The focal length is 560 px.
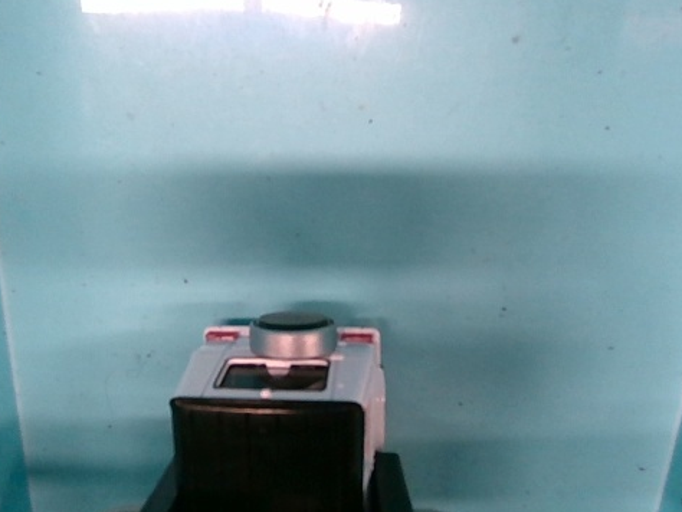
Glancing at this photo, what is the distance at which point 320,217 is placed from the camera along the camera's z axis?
0.539ft

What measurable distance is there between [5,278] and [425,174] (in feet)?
0.423

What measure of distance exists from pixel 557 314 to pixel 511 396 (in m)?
0.031

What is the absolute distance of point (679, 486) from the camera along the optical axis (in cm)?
18.4

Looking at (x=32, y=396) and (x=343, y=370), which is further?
(x=32, y=396)

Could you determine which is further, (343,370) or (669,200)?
(669,200)

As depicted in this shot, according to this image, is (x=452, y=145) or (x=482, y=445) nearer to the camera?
(x=452, y=145)

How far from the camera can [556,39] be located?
155mm

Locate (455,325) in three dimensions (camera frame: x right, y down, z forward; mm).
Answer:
(36, 22, 174)

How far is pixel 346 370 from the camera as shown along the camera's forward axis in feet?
0.441

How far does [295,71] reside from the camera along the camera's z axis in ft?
0.503

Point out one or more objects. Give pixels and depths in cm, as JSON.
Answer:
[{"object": "white jeep toy", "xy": [278, 437], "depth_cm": 12.2}]

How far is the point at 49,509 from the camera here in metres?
0.183

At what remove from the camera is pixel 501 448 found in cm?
18.5

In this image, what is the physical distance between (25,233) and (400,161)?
11.2 centimetres

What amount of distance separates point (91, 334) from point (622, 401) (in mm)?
172

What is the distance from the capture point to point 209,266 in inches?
6.50

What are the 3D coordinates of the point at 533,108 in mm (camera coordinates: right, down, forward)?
(54, -41, 160)
